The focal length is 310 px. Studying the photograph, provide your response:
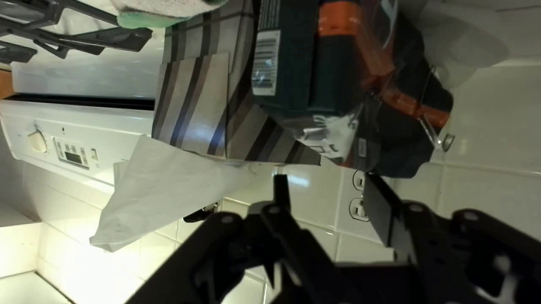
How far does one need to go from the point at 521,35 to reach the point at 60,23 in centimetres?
48.2

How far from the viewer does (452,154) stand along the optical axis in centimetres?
33.3

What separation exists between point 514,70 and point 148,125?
0.432 m

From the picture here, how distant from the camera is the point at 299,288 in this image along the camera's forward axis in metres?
0.082

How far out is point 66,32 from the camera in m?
0.408

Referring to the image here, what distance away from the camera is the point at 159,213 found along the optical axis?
216mm

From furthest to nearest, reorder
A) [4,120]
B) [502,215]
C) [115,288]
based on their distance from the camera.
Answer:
[4,120] → [115,288] → [502,215]

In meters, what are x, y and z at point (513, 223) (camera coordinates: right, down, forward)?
(0.237, 0.069, 0.306)

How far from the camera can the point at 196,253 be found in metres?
0.098

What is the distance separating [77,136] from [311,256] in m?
0.602

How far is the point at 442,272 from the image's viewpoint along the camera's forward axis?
8.2 cm

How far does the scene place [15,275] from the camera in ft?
2.812

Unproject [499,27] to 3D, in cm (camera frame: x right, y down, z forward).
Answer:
(15.3, -8.5, 20.9)

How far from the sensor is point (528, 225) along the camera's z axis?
30.0 centimetres

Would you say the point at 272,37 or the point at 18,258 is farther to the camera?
the point at 18,258

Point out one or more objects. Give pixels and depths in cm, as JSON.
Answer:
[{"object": "green packet", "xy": [296, 63], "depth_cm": 13.4}, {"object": "striped tissue box", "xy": [198, 105], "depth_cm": 21.8}]

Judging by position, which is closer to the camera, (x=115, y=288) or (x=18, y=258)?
(x=115, y=288)
